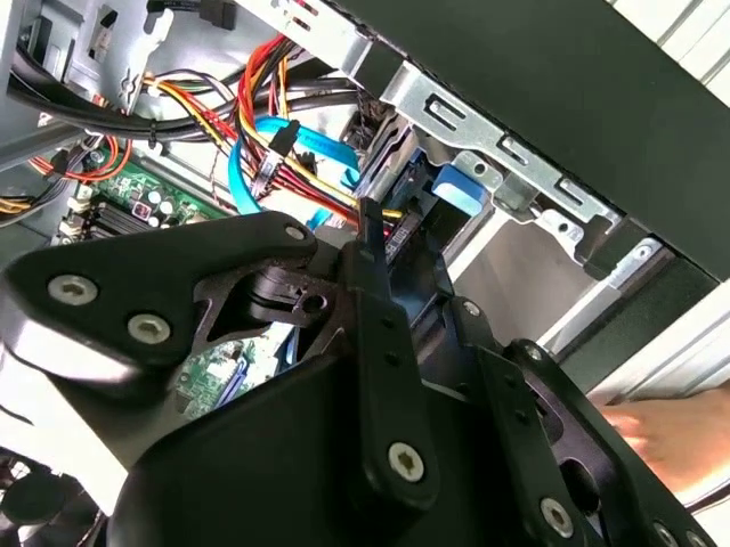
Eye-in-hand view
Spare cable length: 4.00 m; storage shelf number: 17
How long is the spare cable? 4.00 m
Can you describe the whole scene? A black robotic gripper reaches into what looks like an open computer case. Inside are bundles of coloured wires, flat blue cables, metal brackets and green circuit boards. Part of a person's bare skin shows at the right edge.
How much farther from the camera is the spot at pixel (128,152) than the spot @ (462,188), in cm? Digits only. 13.1
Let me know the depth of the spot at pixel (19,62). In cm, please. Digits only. 16.6
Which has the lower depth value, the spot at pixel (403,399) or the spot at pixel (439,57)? spot at pixel (403,399)
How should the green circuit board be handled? By its edges, with static protection.
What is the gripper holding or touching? It's hard to tell, because the black fingers hide whatever may be between their tips.
